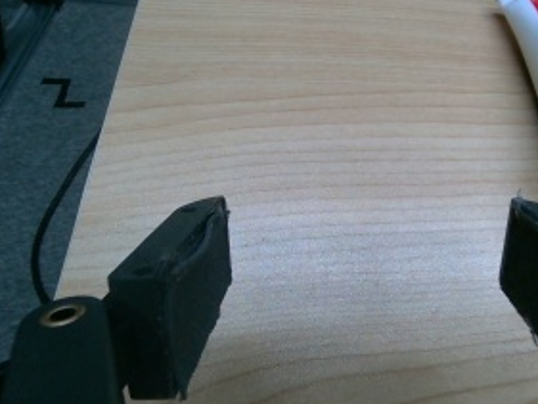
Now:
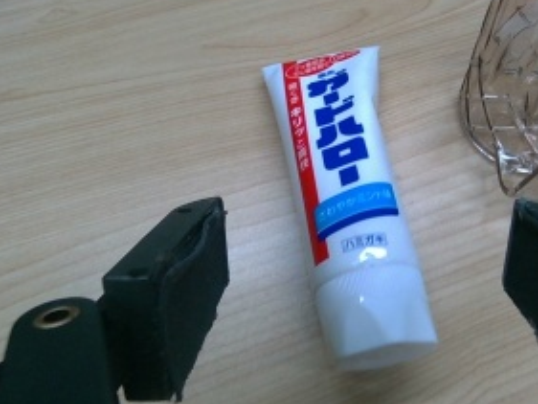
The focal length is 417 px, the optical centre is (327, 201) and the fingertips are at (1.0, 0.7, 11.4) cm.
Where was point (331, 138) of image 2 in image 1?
out of view
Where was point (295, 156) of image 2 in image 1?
out of view
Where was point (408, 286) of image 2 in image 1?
out of view
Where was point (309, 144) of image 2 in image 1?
out of view
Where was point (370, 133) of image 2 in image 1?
out of view
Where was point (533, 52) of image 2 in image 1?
out of view
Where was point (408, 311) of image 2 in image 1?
out of view
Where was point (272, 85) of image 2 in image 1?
[515, 8]
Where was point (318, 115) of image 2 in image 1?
out of view
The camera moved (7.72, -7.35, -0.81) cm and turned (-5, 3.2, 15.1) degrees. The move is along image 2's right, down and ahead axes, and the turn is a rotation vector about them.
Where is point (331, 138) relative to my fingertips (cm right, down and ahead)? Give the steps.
Same point in image 1: out of view, so can't triangulate
Depth ≈ 16.8 cm
Right of the camera = (x - centre x) * depth / focal length = (331 - 327) * 16.8 / 417 = 0.2 cm
Down from the camera = (y - centre y) * depth / focal length = (138 - 201) * 16.8 / 417 = -2.5 cm
Offset = (right, down, depth) - fingertips = (0.2, -2.5, 16.8) - (1.0, 0.7, 11.4) = (-0.8, -3.2, 5.4) cm
Would the fingertips close on that exact spot? no
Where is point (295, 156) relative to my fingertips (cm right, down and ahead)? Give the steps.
Same point in image 1: out of view, so can't triangulate
Depth ≈ 17.0 cm
Right of the camera = (x - centre x) * depth / focal length = (295 - 327) * 17.0 / 417 = -1.3 cm
Down from the camera = (y - centre y) * depth / focal length = (156 - 201) * 17.0 / 417 = -1.8 cm
Offset = (right, down, depth) - fingertips = (-1.3, -1.8, 17.0) - (1.0, 0.7, 11.4) = (-2.3, -2.5, 5.6) cm
Would the fingertips close on that exact spot? no
